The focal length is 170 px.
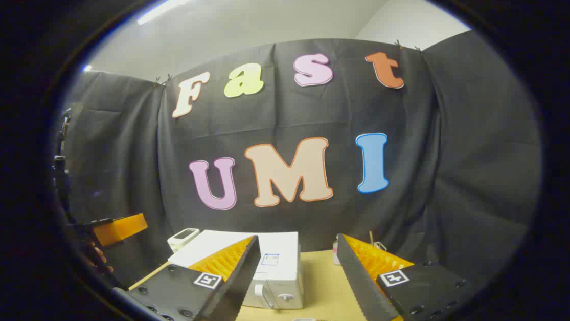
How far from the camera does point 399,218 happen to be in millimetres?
653

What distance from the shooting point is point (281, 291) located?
0.918ft

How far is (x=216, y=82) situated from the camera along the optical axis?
73.7 cm

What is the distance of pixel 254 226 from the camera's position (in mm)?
750

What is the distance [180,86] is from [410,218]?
158.1 cm

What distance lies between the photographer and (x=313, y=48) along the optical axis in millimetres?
676

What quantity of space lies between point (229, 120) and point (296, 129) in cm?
32.7

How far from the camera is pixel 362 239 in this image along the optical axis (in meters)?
0.684

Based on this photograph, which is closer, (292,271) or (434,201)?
(292,271)

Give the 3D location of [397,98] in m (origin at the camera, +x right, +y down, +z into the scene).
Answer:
(0.553, -0.365, 0.624)

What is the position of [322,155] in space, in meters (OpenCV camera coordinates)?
(0.157, -0.025, 0.682)

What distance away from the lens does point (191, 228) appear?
2.581ft

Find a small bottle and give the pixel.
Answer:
[335,252]

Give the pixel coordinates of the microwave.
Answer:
(278, 267)

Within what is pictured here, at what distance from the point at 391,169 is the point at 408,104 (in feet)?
1.311

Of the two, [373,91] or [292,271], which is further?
[373,91]

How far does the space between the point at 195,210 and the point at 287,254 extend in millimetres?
637

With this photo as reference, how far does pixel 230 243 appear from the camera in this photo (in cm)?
49.5

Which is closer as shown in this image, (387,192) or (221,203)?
(387,192)
